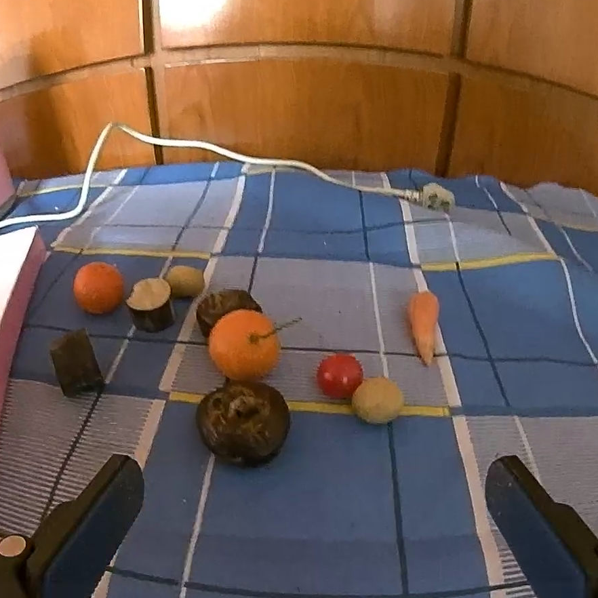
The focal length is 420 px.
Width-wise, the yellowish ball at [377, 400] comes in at 2.8 cm.
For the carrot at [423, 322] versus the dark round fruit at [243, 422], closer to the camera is the dark round fruit.
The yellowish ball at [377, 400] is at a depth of 21.5 cm.
